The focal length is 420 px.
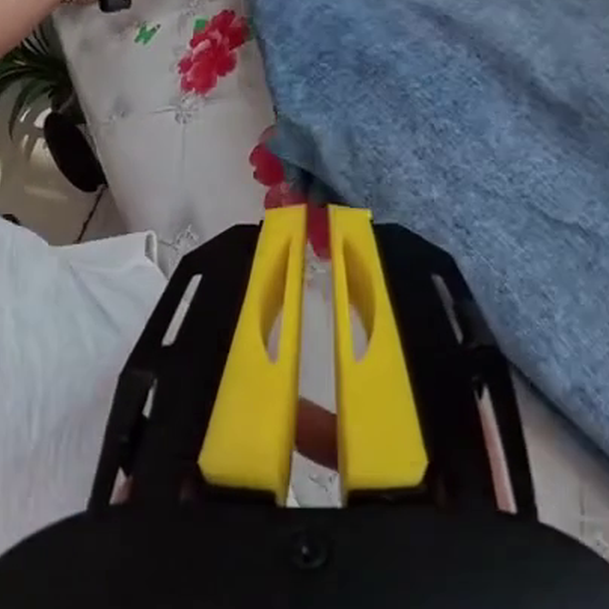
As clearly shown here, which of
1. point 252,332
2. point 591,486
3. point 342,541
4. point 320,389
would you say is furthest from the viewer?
point 320,389

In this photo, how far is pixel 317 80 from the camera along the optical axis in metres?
0.198

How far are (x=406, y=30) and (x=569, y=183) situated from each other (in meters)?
0.107

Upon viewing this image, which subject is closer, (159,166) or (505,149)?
(505,149)

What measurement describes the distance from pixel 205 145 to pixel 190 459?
288mm

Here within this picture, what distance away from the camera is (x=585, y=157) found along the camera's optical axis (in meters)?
0.143

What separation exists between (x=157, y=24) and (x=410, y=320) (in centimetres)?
45.5

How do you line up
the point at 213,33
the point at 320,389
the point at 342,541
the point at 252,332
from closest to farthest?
the point at 342,541, the point at 252,332, the point at 320,389, the point at 213,33

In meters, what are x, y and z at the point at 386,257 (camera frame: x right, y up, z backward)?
(0.020, 0.011, -0.100)

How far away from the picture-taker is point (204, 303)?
0.089m

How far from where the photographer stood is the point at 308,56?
0.201 m

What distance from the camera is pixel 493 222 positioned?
16.1cm

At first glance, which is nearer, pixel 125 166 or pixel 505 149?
pixel 505 149

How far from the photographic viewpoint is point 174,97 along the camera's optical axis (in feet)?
1.113

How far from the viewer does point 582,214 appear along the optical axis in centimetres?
14.6

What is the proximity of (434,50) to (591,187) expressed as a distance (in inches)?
3.74

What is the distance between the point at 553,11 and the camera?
0.466ft

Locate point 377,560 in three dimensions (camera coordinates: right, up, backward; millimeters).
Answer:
(9, -33, -50)

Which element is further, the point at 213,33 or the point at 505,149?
the point at 213,33

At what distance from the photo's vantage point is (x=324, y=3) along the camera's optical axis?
0.649ft

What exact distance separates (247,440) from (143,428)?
0.019 metres

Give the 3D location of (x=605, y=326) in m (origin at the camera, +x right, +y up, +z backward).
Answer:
(0.120, -0.014, -0.147)

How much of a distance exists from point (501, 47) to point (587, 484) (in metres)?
0.199
